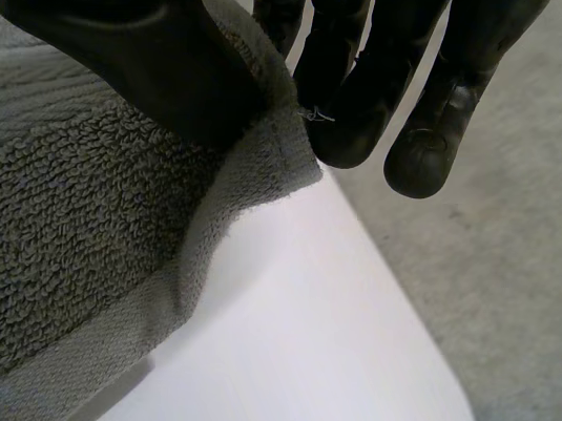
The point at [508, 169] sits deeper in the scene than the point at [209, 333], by 216 mm.
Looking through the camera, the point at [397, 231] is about 522 mm away.
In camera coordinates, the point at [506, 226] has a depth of 468 mm.
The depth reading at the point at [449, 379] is 513 mm.
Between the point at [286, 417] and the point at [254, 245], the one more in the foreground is the point at [286, 417].
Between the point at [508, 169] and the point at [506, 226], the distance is 65 mm.
